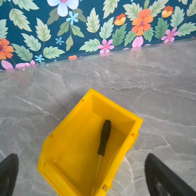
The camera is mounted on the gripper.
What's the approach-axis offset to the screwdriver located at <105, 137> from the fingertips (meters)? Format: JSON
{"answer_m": 0.152}
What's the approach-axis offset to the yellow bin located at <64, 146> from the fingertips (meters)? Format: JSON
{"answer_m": 0.145}
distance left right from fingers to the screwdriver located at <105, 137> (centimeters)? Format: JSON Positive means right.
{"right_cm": 5.2}
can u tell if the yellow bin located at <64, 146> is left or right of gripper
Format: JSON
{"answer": "left"}
